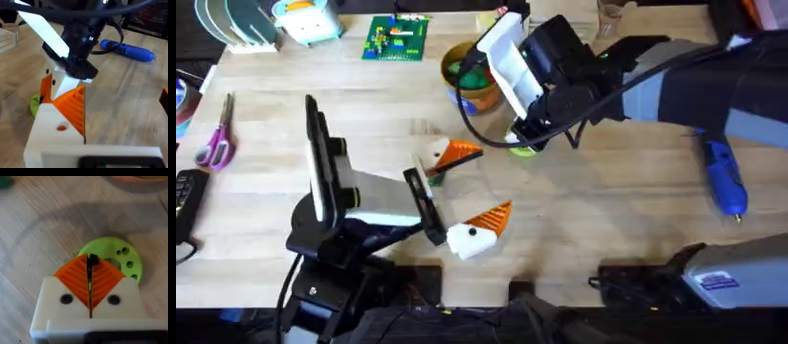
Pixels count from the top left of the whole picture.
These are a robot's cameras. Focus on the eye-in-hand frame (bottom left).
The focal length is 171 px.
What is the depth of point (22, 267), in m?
0.239
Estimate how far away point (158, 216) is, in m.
0.237
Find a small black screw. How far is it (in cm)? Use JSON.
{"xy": [92, 260], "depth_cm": 18.3}
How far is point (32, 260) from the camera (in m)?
0.238
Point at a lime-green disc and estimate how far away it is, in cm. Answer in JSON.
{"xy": [115, 257], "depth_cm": 22.7}
